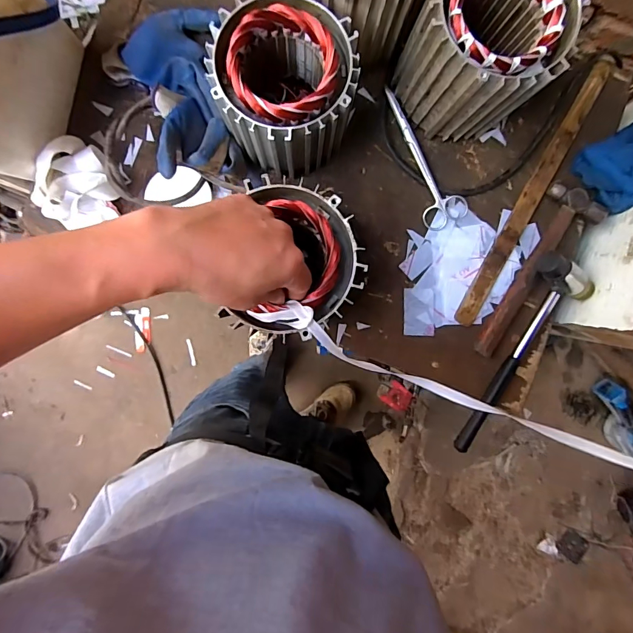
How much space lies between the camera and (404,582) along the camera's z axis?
35.8 centimetres

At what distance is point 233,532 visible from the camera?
316mm

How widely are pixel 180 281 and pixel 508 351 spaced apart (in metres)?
0.422

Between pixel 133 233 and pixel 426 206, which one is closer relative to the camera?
pixel 133 233

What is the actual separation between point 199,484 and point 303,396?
3.221 ft

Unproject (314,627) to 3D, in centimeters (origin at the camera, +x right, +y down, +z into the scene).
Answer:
(-0.1, 18.6, 26.4)

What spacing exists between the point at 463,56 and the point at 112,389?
1.320 m

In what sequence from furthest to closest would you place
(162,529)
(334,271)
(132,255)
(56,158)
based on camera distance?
(56,158) → (334,271) → (162,529) → (132,255)

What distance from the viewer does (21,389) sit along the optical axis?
1.308 metres

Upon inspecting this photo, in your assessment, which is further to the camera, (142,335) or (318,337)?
(142,335)

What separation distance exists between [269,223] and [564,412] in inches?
49.00

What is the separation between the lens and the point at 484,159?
50.8 centimetres

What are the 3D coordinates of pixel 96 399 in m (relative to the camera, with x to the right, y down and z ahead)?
(-0.690, 0.252, 1.315)

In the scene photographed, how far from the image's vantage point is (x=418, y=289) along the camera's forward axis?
52.0cm

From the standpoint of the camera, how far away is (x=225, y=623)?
247 mm

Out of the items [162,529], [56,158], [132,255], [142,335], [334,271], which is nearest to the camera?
[132,255]

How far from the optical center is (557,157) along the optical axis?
49.7 centimetres

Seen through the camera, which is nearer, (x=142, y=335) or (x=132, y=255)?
(x=132, y=255)

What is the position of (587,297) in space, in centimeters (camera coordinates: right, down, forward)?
(33.9, -2.7, 50.8)

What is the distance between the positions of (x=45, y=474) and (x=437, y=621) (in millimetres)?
1344

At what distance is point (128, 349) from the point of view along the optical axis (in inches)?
51.91

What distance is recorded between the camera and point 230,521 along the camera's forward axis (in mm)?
323

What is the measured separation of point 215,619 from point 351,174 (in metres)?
0.448
